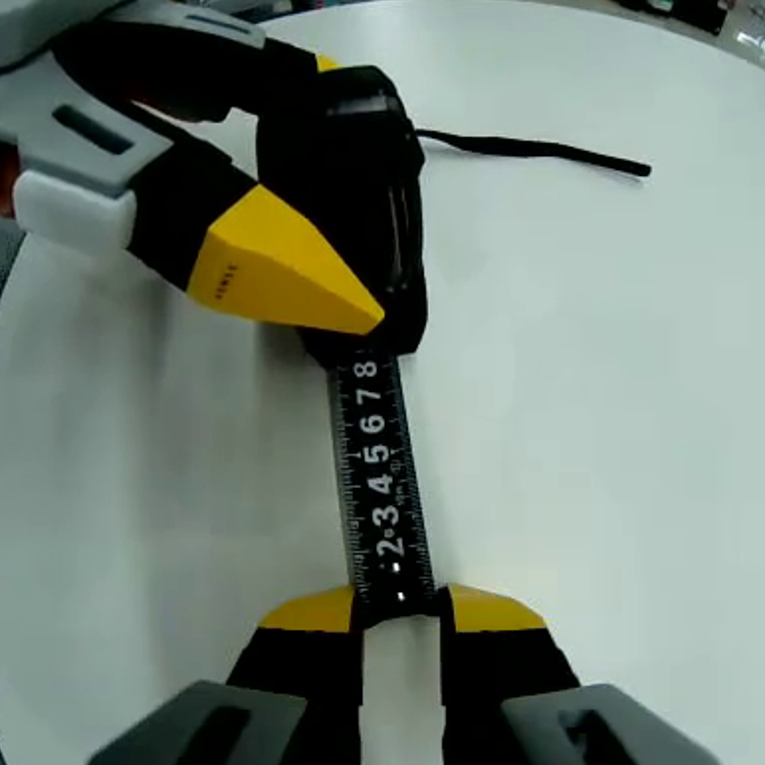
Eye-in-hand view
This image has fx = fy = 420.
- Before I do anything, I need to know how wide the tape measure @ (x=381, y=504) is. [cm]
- 2.3 centimeters
